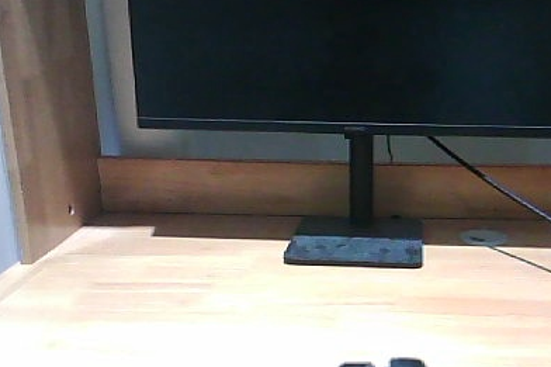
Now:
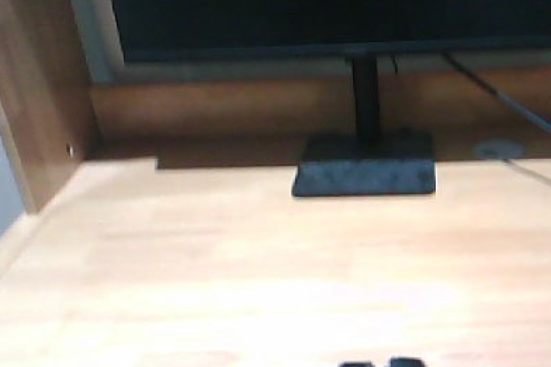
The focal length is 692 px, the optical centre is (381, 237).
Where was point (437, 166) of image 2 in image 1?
[425, 246]
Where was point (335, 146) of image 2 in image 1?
[328, 225]
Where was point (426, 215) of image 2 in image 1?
[413, 284]
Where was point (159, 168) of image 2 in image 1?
[156, 234]
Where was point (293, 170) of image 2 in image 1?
[286, 242]
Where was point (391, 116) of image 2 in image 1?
[383, 203]
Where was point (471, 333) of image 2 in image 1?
out of view
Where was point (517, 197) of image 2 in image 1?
[502, 274]
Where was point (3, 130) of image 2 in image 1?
[12, 176]
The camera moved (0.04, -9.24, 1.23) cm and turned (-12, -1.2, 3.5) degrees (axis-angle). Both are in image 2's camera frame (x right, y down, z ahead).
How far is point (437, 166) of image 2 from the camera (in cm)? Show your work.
Match in image 1: (425, 246)
Lens distortion: small
Corrected for the turn = (425, 246) rotated by (12, 1.2, -3.5) degrees = (437, 96)
Disparity in y = 96 − 166 = -70 px
Pixels from centre = 96 − 237 = -141 px
Depth = (focal length × move down − pixels from centre × move ahead) ÷ disparity = (692 × (-9.24) − (-141) × 1.23) ÷ (-70) = (-6394.08 − (-173.43)) ÷ (-70) = -6220.65 ÷ (-70) = 88.9 cm
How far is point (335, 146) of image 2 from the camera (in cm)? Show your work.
Match in image 1: (328, 225)
Lens distortion: small
Corrected for the turn = (328, 225) rotated by (12, 1.2, -3.5) degrees = (336, 80)
Disparity in y = 80 − 146 = -66 px
Pixels from centre = 80 − 237 = -157 px
Depth = (focal length × move down − pixels from centre × move ahead) ÷ disparity = (692 × (-9.24) − (-157) × 1.23) ÷ (-66) = (-6394.08 − (-193.11)) ÷ (-66) = -6200.97 ÷ (-66) = 94.0 cm
